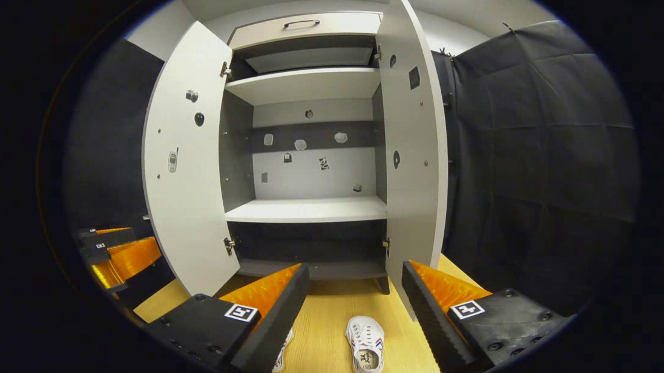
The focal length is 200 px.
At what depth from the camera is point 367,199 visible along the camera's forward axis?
2.195ft

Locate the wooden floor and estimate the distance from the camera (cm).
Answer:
(327,307), 47.7 cm

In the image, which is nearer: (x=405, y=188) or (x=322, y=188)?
(x=405, y=188)

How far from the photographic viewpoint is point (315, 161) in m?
0.735

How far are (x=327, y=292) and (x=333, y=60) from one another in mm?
963

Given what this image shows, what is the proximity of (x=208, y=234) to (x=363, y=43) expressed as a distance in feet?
2.617

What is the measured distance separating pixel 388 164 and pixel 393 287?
1.533ft

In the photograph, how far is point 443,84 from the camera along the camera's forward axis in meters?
0.876

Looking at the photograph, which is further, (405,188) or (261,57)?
(261,57)

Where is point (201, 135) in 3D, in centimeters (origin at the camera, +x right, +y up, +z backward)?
(-33.3, 13.9, -38.4)

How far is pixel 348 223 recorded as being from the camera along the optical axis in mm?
768

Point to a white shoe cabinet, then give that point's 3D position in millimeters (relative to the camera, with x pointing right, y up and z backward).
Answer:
(308, 210), at (-67, -78, -554)

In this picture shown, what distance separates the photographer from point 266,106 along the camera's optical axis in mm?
711

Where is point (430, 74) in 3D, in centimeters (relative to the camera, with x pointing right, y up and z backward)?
(13.0, 17.4, -19.3)

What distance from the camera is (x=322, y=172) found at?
0.740m

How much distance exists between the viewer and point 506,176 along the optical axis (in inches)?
24.62

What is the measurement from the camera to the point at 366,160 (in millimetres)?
723

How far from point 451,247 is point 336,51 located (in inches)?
51.22

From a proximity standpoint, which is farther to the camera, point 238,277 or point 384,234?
point 238,277
